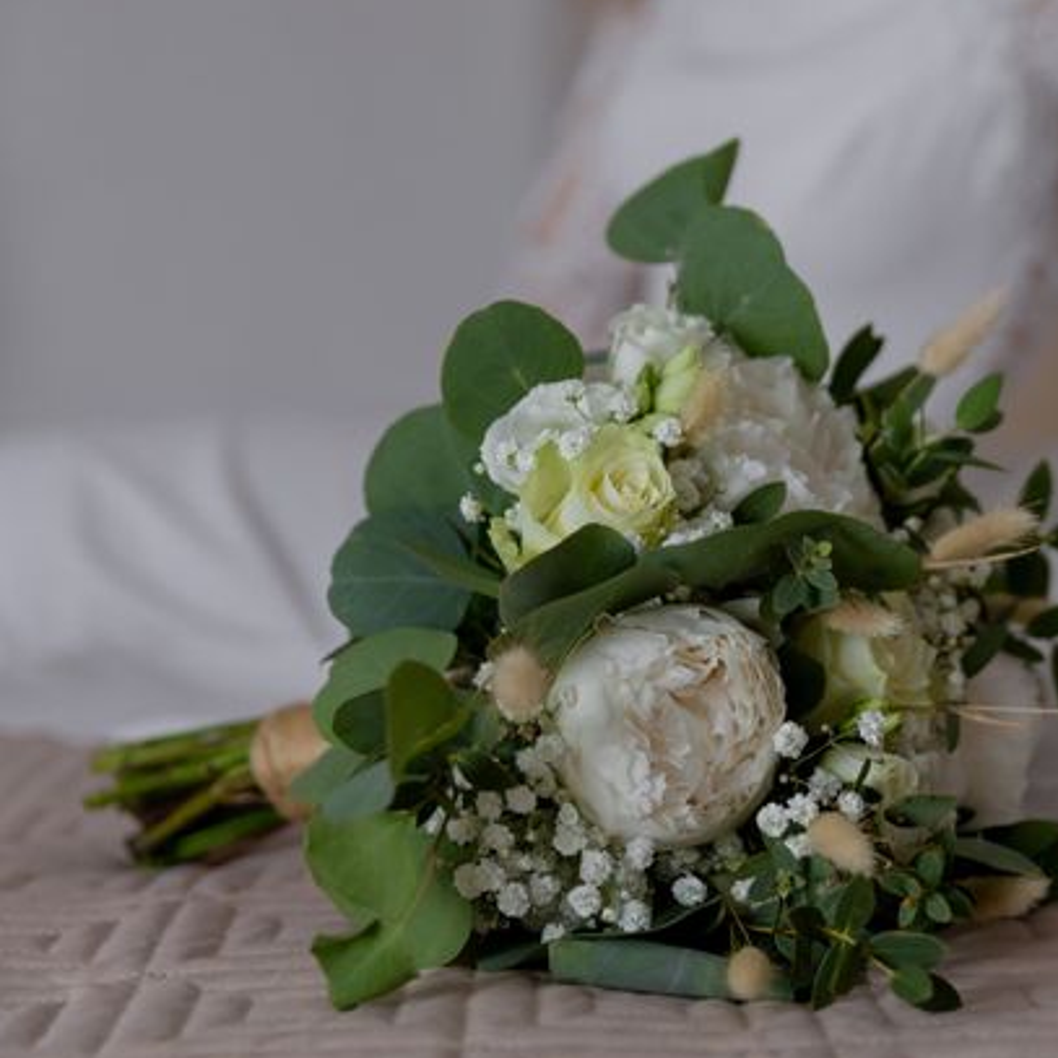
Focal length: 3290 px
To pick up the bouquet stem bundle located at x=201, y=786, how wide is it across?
~0.052 m
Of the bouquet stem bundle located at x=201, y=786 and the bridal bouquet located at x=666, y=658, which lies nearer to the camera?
the bridal bouquet
